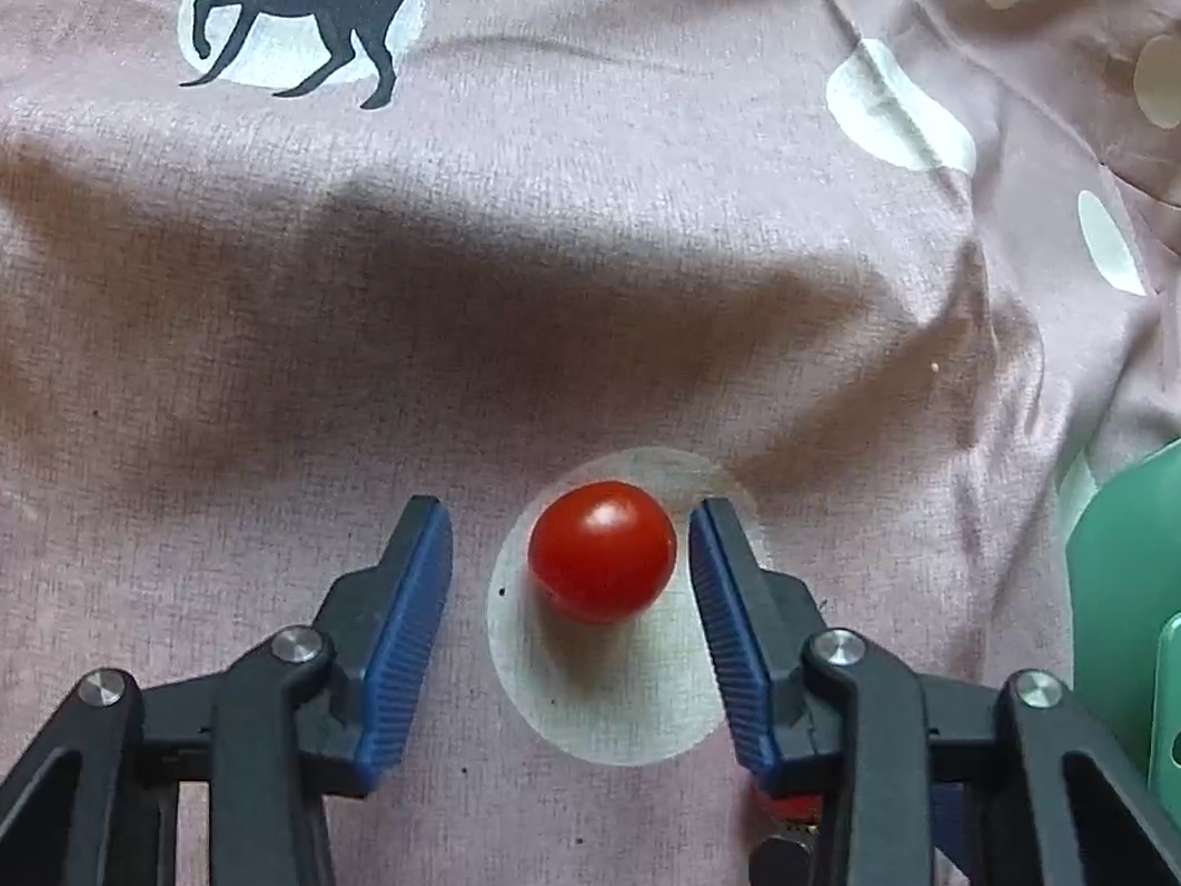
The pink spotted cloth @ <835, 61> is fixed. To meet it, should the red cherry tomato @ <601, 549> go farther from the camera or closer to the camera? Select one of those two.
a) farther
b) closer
a

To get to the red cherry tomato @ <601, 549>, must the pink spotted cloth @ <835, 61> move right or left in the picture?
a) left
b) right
a

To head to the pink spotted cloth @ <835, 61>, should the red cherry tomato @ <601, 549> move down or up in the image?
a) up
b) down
a

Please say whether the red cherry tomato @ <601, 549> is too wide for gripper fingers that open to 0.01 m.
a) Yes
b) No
a

